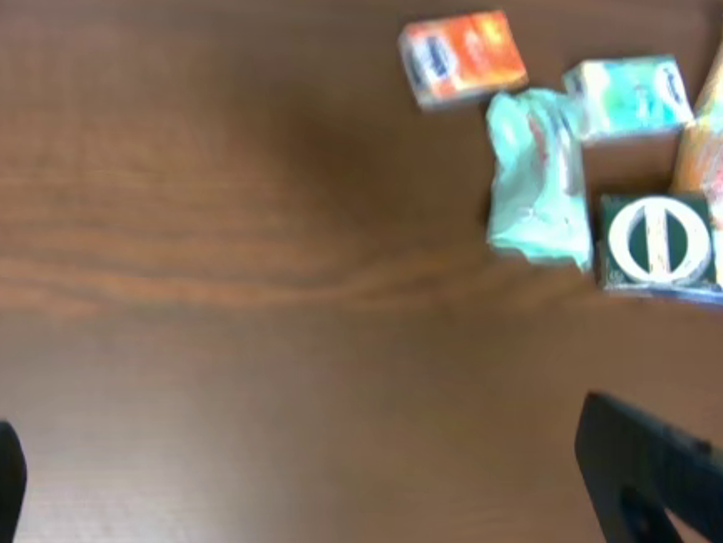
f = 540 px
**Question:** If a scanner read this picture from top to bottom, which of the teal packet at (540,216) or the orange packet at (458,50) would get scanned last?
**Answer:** the teal packet

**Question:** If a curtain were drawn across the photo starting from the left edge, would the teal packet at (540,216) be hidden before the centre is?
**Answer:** no

